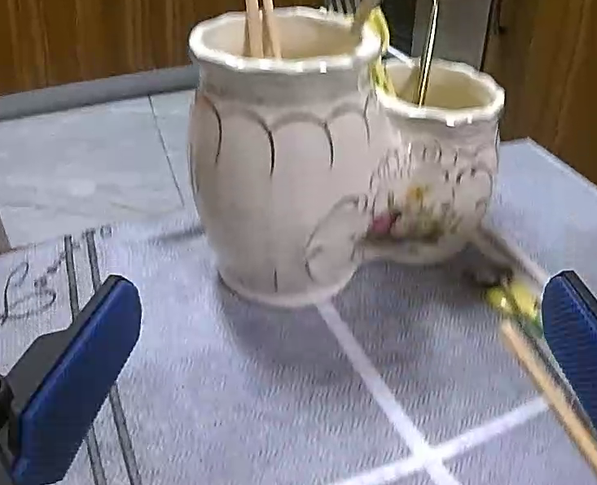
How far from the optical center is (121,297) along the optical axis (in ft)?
0.357

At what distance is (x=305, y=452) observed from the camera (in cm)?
19.9

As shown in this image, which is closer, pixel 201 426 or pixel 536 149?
pixel 201 426

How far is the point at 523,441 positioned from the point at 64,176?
130.7cm

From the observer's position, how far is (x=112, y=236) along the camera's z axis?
29.3cm

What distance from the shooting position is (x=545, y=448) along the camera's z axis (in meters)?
0.192

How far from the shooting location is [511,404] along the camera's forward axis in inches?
8.38

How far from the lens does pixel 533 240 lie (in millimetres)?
304

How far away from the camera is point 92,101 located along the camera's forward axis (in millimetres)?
1556

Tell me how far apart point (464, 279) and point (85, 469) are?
0.221 metres

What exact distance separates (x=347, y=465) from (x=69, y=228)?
105.9 cm

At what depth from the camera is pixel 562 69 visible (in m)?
0.576

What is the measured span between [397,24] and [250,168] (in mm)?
840

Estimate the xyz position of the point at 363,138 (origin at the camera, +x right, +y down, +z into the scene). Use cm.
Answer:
(2.8, -4.4, 20.8)

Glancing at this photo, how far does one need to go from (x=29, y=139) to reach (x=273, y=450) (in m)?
1.499

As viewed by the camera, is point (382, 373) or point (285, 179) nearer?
point (285, 179)

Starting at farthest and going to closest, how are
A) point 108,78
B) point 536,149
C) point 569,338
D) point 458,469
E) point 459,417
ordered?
point 108,78 → point 536,149 → point 459,417 → point 458,469 → point 569,338

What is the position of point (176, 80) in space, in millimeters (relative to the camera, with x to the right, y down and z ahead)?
(-428, -544, 1625)

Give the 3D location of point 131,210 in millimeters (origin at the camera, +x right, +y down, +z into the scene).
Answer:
(-400, -66, 1157)

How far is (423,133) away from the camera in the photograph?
0.233 metres

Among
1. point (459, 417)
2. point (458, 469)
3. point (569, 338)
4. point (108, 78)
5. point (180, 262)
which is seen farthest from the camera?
point (108, 78)

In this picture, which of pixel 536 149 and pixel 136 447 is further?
pixel 536 149

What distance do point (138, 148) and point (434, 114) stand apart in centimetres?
128.1
